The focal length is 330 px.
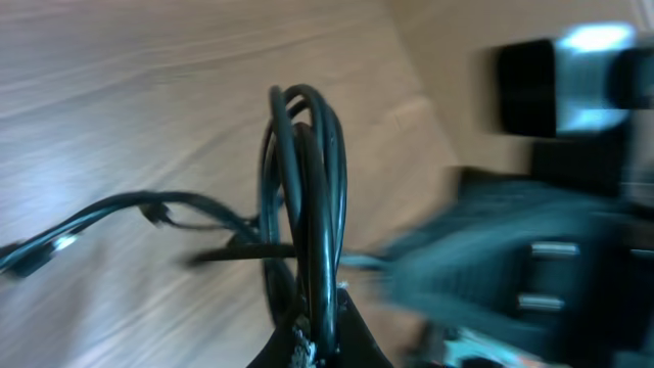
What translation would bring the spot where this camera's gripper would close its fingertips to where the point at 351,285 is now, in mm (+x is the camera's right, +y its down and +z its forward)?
(38, 130, 443)

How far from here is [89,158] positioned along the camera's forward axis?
335mm

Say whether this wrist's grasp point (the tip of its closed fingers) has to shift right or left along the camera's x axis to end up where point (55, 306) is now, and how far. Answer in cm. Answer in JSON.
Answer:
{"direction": "left", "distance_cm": 24.2}

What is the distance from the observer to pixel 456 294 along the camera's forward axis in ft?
0.38

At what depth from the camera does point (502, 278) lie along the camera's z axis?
0.12 m

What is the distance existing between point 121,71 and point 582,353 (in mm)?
459

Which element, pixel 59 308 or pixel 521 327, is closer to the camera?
pixel 521 327

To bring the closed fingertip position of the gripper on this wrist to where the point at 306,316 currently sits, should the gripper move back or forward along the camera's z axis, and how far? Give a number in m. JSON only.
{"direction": "back", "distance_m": 0.022}

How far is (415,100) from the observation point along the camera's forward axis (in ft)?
2.73

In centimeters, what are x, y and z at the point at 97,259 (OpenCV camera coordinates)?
(-22.5, 7.3, 32.1)

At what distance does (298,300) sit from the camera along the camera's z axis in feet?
0.27

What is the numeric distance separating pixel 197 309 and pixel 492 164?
0.79m

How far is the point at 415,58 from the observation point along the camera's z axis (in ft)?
2.82

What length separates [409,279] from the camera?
11.2 centimetres

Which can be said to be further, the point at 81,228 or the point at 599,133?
the point at 81,228

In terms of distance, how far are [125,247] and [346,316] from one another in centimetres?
34.2

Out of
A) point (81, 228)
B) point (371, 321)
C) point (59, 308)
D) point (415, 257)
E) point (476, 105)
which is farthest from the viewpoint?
point (476, 105)

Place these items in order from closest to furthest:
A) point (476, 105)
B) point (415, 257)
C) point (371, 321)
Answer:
point (415, 257) < point (371, 321) < point (476, 105)

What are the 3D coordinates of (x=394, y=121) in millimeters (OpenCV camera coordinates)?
(150, -142, 745)

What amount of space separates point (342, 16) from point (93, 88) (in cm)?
51.7

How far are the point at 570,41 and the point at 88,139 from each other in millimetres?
401

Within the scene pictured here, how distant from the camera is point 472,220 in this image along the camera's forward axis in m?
0.12

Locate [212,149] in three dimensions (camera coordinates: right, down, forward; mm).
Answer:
(-150, -45, 429)

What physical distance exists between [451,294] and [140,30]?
1.495 ft

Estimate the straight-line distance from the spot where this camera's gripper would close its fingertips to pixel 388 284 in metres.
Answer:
0.03

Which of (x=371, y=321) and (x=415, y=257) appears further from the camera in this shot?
(x=371, y=321)

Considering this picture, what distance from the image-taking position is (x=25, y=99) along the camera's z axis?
0.31 metres
